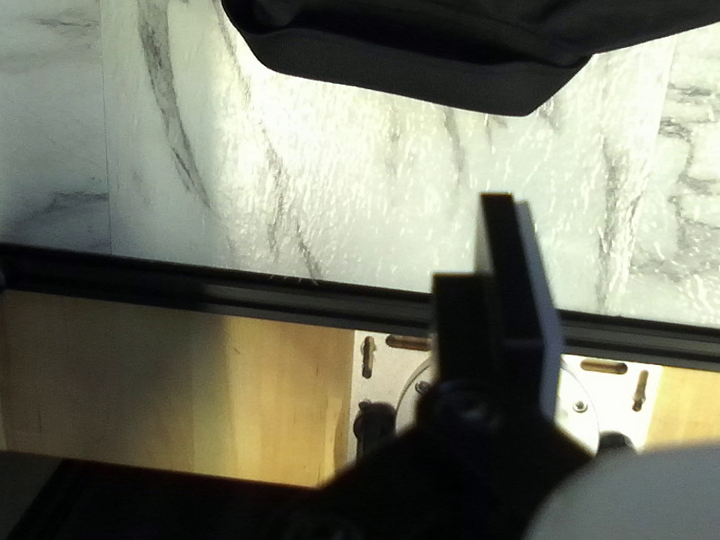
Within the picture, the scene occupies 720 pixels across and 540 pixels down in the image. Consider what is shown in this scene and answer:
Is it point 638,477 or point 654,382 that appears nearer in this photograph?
point 638,477

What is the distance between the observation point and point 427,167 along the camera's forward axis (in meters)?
0.52

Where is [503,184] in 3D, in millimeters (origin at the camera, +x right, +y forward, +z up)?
(81, 517, 48)

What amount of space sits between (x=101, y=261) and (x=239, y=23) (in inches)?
7.30

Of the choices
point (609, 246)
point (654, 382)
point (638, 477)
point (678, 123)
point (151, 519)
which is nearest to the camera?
point (638, 477)

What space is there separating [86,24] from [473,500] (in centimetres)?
47.3

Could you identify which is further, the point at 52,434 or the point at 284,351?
the point at 52,434

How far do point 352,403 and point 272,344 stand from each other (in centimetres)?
6.5

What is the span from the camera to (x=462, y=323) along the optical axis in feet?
0.40

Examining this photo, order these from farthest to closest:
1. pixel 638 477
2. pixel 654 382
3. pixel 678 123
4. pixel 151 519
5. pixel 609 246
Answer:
pixel 151 519, pixel 654 382, pixel 609 246, pixel 678 123, pixel 638 477

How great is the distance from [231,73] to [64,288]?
0.569 feet

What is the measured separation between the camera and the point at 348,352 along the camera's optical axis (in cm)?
58.6

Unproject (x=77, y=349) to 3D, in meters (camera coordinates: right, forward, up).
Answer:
(-0.184, 0.615, -0.051)

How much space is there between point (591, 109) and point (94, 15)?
27.5 centimetres

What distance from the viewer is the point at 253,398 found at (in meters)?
0.61

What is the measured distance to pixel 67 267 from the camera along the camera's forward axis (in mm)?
574

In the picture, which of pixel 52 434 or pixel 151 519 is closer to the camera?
pixel 52 434

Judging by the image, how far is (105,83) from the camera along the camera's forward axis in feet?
1.72

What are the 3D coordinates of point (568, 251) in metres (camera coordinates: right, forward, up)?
(0.120, 0.529, 0.011)

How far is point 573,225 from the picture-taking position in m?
0.52

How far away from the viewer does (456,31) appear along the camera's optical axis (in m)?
0.47

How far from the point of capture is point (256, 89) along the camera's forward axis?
0.51 m

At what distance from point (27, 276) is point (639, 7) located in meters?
0.39
